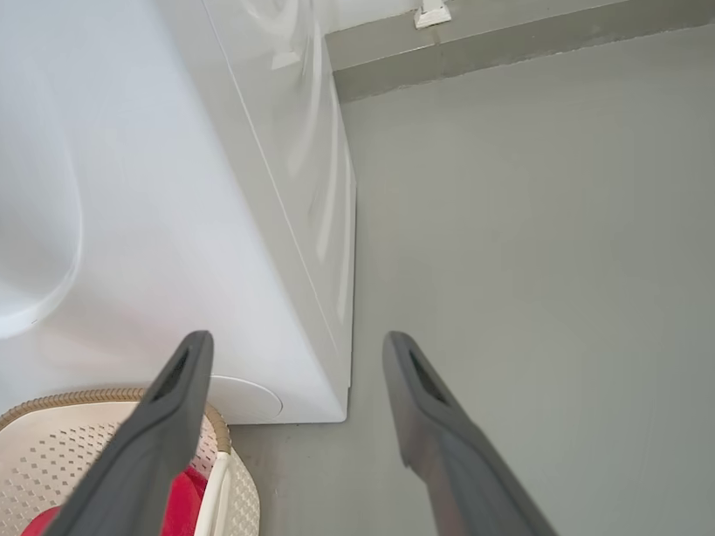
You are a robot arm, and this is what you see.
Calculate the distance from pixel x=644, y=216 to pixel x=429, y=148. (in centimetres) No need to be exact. About 34 centimetres apart.
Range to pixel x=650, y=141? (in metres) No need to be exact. Roughly 0.69 metres from the viewpoint.
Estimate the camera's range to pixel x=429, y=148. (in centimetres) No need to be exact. Looks like 80 centimetres.
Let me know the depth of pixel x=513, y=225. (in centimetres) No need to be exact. About 62 centimetres from the camera.
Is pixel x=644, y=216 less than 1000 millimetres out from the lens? Yes
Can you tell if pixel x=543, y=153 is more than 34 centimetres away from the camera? Yes
